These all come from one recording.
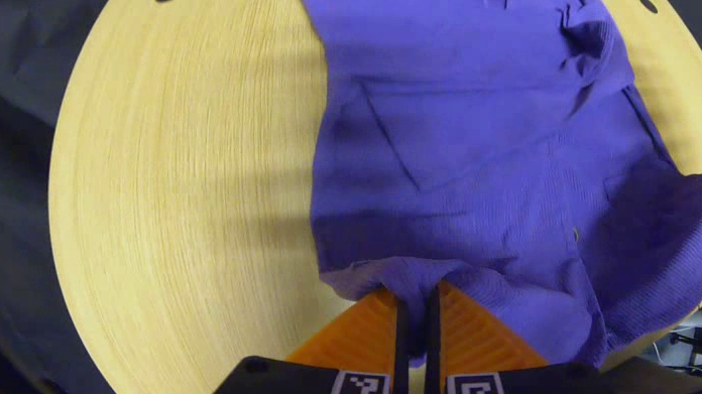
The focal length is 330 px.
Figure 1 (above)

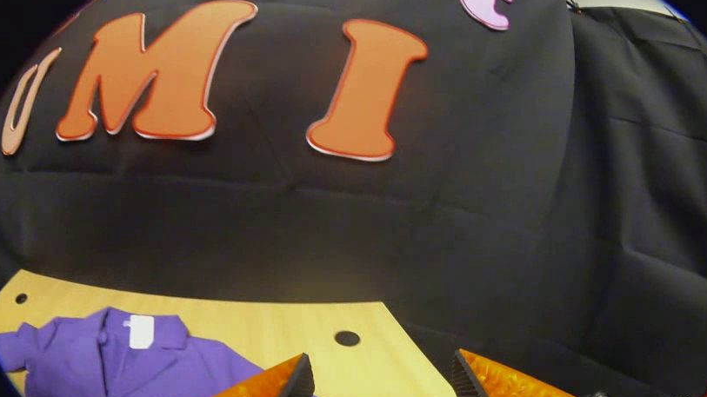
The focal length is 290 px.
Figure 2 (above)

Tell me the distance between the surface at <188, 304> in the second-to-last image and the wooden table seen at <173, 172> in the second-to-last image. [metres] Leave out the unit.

0.140

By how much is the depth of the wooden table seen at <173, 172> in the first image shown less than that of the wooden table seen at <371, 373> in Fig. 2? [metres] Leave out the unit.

0.111

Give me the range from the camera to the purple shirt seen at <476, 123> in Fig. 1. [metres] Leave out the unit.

0.272

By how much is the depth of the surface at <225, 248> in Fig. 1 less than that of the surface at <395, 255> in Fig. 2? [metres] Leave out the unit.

0.345

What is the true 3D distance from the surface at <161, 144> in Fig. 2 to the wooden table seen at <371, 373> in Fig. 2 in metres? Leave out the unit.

0.571

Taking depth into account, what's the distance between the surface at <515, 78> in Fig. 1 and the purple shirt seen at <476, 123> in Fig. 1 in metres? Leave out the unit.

0.081

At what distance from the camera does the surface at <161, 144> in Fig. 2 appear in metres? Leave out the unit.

0.380

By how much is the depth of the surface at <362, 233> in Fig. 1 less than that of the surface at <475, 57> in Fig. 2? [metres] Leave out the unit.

0.227

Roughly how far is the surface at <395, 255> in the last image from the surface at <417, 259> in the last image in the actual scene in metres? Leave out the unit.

0.064

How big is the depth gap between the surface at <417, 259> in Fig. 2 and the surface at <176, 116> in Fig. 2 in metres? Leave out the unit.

0.263

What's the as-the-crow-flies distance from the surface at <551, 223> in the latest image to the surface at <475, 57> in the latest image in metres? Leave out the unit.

0.501

